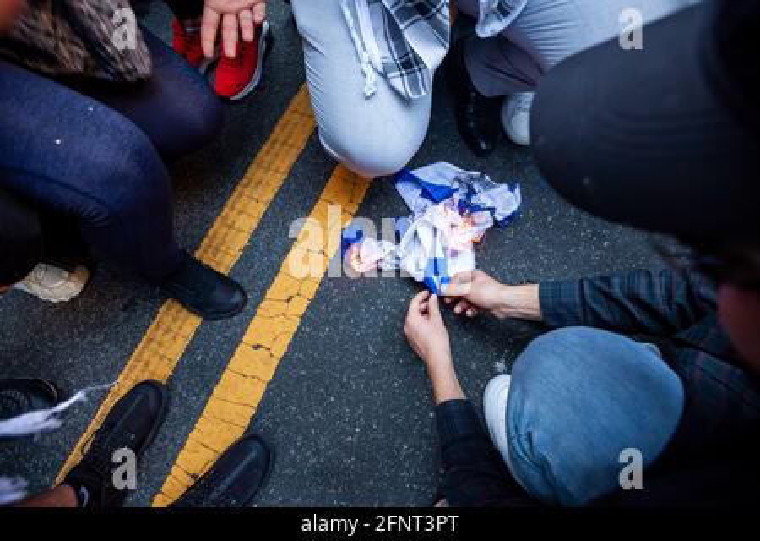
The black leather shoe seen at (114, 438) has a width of 10cm.
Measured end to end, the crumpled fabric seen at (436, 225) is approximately 40cm.
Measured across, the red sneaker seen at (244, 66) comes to 10cm.
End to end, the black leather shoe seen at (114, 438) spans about 28cm.
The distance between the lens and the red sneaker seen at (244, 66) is 177cm.
